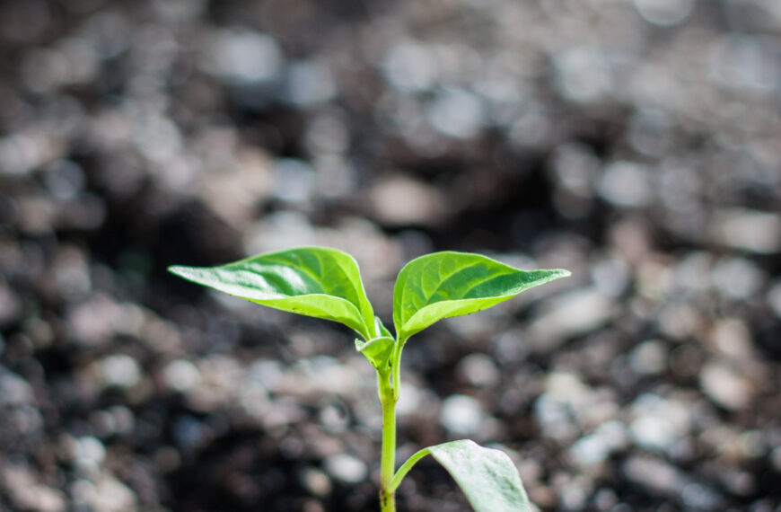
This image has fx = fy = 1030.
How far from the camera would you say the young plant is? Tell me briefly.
6.9 inches.
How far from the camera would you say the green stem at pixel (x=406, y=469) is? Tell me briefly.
7.1 inches.
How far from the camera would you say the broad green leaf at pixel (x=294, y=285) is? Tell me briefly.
7.1 inches.
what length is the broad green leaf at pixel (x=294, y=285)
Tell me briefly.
About 1.4 inches.
